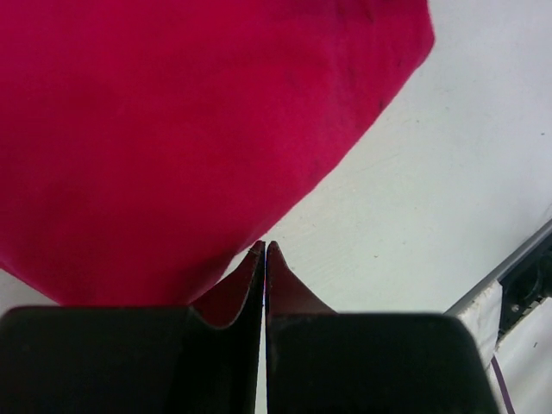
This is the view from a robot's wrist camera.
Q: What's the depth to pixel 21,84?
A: It's about 10.0 cm away.
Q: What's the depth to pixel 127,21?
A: It's about 11.0 cm away.
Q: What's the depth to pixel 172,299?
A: It's about 12.9 cm away.
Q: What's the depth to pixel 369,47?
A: It's about 16.0 cm away.
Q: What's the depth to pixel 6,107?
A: It's about 10.0 cm away.
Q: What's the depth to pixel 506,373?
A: It's about 46.6 cm away.
